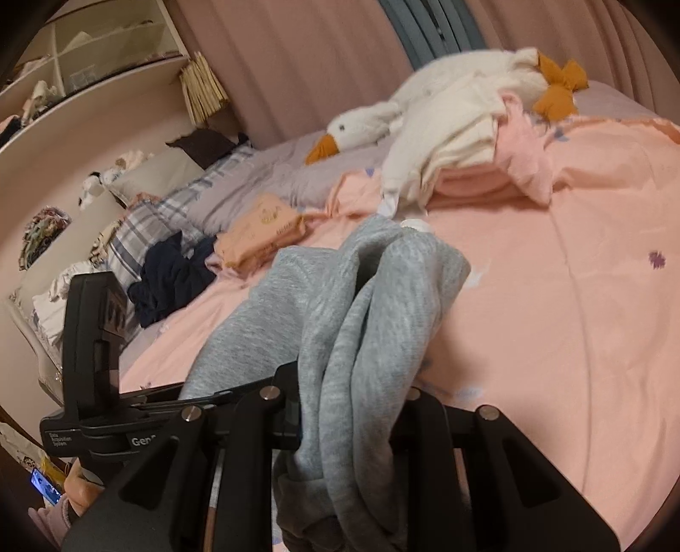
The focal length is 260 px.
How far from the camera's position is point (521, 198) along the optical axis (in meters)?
0.300

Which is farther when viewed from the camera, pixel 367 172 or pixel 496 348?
pixel 367 172

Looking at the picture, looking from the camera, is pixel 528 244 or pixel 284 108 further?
pixel 284 108

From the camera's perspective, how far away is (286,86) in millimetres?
1086

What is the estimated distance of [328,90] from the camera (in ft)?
3.446

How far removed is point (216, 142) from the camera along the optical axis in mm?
1164

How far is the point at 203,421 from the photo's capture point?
0.066m

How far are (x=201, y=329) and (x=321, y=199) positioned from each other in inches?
13.71

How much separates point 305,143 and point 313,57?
482mm

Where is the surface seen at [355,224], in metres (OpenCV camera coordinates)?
(0.027, -0.095, 0.464)

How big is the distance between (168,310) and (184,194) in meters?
0.609

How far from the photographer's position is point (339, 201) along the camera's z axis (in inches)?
19.13

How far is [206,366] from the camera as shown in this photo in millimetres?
150

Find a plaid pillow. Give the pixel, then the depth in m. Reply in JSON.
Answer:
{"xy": [161, 216], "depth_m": 0.769}

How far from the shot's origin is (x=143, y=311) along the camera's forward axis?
0.534 m

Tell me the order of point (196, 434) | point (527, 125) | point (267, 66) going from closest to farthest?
point (196, 434) → point (527, 125) → point (267, 66)

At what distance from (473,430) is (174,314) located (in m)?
0.614

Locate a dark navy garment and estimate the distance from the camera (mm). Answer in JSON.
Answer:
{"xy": [169, 280], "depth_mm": 483}

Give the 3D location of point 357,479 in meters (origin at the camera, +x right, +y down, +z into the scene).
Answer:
(0.005, 0.063, 0.063)
